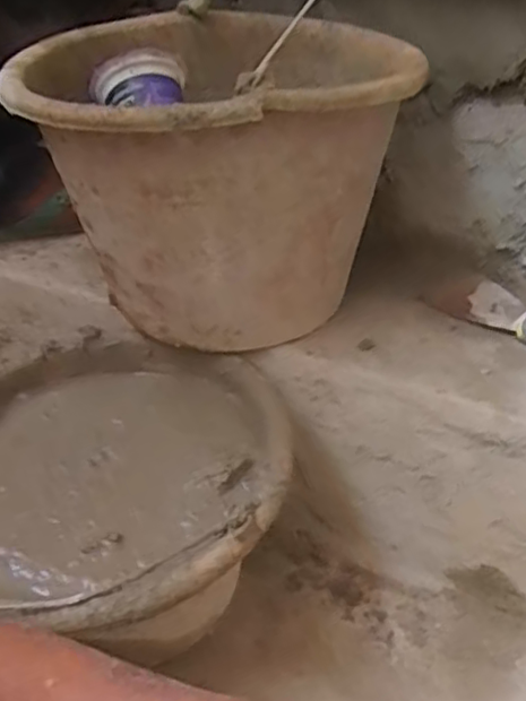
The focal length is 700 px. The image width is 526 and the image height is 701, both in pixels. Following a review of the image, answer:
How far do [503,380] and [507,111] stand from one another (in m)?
0.21

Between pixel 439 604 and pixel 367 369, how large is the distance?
202mm

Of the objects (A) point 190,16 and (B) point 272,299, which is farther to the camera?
(A) point 190,16

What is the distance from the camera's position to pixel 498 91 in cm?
52.6

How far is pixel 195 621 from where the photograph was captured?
482 millimetres

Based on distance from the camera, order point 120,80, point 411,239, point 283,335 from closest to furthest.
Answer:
1. point 120,80
2. point 283,335
3. point 411,239

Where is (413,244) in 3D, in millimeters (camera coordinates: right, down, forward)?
(142, -100, 658)

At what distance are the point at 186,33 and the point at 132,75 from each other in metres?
0.13

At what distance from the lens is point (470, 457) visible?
0.49m

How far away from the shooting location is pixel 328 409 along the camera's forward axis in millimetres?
541

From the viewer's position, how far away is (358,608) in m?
0.56

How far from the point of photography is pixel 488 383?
495mm

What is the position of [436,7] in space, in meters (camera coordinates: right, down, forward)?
(0.129, -0.257, 0.522)

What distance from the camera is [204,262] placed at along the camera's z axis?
477mm

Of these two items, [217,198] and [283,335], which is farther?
[283,335]

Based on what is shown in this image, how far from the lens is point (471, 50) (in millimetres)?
522

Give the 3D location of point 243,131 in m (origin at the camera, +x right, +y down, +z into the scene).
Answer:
(-0.011, -0.126, 0.403)

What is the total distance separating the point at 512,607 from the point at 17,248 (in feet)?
1.79

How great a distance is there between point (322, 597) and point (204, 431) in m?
0.18

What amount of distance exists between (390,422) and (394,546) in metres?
0.12

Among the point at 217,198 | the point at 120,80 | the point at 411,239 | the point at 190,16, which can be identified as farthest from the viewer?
the point at 411,239

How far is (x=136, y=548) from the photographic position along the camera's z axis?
425 mm

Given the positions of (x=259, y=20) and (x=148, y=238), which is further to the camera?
(x=259, y=20)
